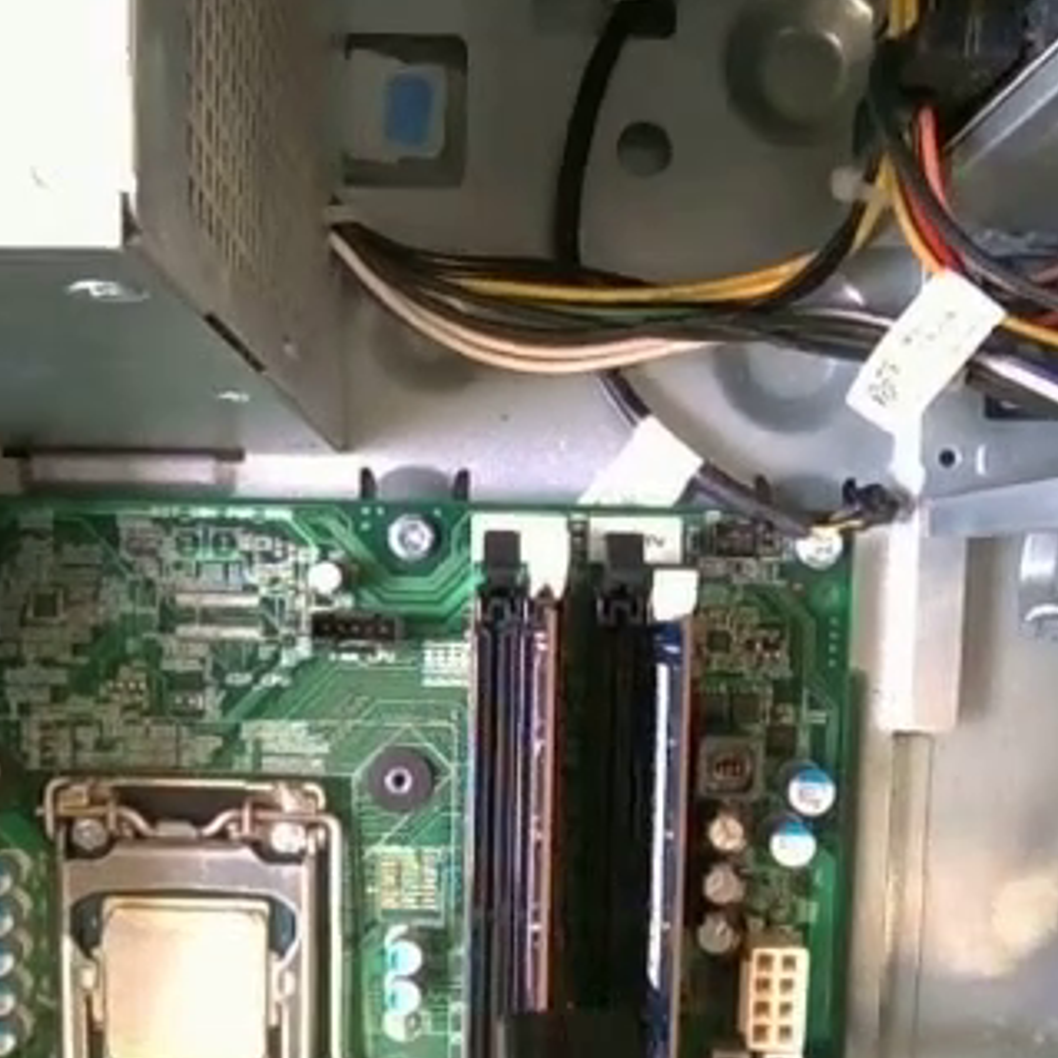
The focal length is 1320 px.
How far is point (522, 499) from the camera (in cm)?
24.1
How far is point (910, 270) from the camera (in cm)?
23.3
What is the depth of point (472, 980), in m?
0.23
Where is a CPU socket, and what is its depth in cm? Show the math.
Location: (200, 880)
Edges: (64, 958), (336, 964)
Span in pixels = √((336 - 64)² + (964 - 958)²) = 272 px
Real span ≈ 4.9 cm
Depth = focal length · real span / span in pixels = 1320 · 4.9 / 272 = 23.8 cm
